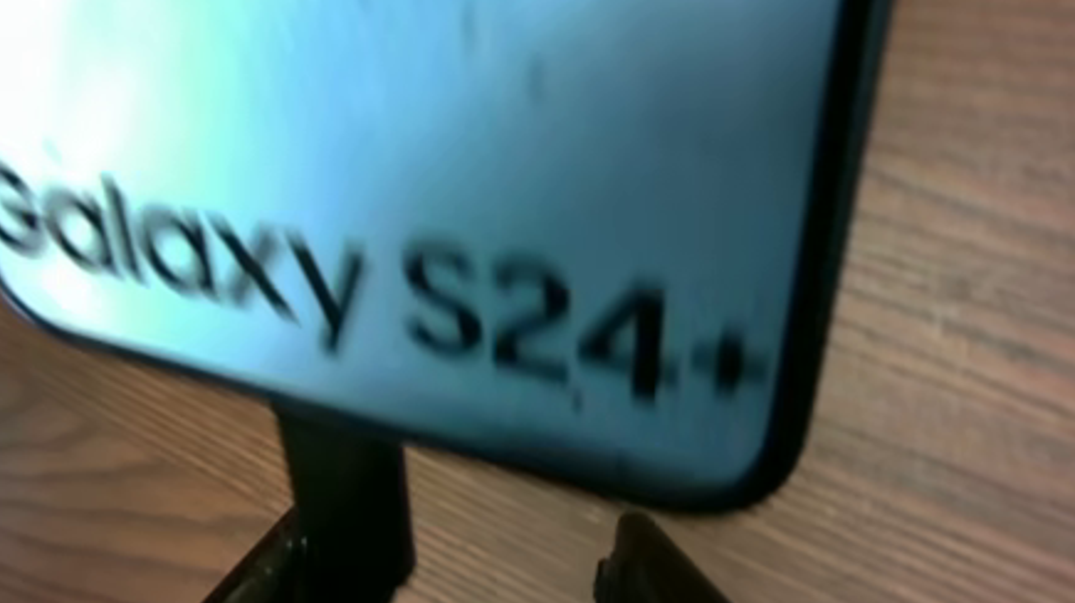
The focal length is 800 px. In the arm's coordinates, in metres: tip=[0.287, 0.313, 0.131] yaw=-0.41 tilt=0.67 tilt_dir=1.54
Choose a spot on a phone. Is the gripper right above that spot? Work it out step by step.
Phone: at (401, 82)
Going straight down, the gripper lands at: (632, 471)
Offset right in the image ≈ 0.010 m (as if seen from straight overhead; perspective puts the point's pixel left of the landing spot)
Offset up in the image ≈ 0.037 m
Image right, in the arm's axes = (cos(yaw), sin(yaw)) = (cos(-0.41), sin(-0.41)) = (0.917, -0.399)
Image up, in the arm's axes = (-sin(yaw), cos(yaw)) = (0.399, 0.917)
Move = offset right × image right + offset up × image up = 0.010 × (0.917, -0.399) + 0.037 × (0.399, 0.917) = (0.024, 0.030) m
New position = tip + move = (0.287, 0.313) + (0.024, 0.030) = (0.311, 0.343) m
Length of the move = √(0.024² + 0.030²) = 0.038 m
Lined up (within 0.02 m)? 0.038 ≥ 0.02, so no
